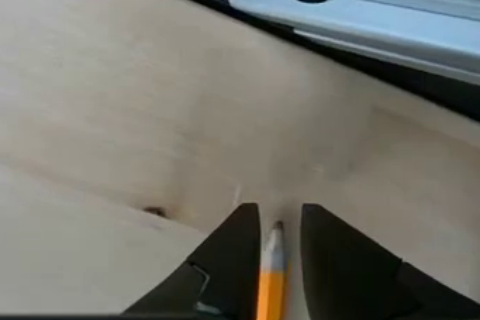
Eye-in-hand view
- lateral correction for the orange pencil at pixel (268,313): left 0.4 cm
